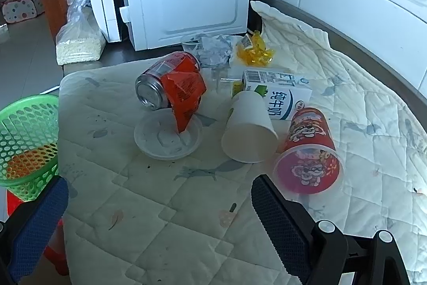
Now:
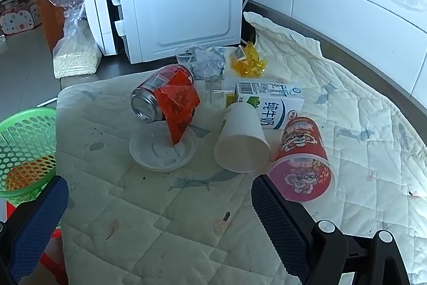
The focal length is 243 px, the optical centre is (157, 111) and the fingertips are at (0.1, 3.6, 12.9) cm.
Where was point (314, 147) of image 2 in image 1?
[323, 138]
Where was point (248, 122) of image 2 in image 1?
[256, 112]
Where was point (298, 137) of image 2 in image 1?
[307, 128]
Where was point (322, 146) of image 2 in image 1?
[331, 137]
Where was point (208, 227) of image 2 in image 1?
[215, 218]
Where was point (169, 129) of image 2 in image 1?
[175, 117]
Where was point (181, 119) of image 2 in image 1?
[188, 107]
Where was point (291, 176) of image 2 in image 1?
[298, 168]
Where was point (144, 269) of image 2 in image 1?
[148, 262]
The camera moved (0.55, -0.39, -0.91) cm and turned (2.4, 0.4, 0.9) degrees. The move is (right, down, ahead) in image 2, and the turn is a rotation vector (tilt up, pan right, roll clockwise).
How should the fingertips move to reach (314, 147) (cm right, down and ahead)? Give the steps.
Same point in image 1: (323, 138)
Lens distortion: too large to triangulate
Estimated depth ≈ 23.4 cm
Right of the camera ≈ 18.0 cm
Down from the camera ≈ 4.1 cm
Offset = (right, down, depth) − fingertips = (18.0, 4.1, 23.4) − (0.1, 3.6, 12.9) = (17.9, 0.5, 10.5) cm
Between the fingers? no
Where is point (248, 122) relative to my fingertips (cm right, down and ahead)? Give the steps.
Same point in image 1: (256, 112)
Lens distortion: small
With the camera's turn undone = (256, 112) rotated by (-2.4, -0.4, -0.9) degrees = (254, 121)
Parallax in x = 254 − 248 = 6 px, too small to triangulate
Estimated depth ≈ 29.9 cm
Right of the camera ≈ 11.8 cm
Down from the camera ≈ 1.5 cm
Offset = (right, down, depth) − fingertips = (11.8, 1.5, 29.9) − (0.1, 3.6, 12.9) = (11.7, -2.1, 17.0) cm
Between the fingers? no
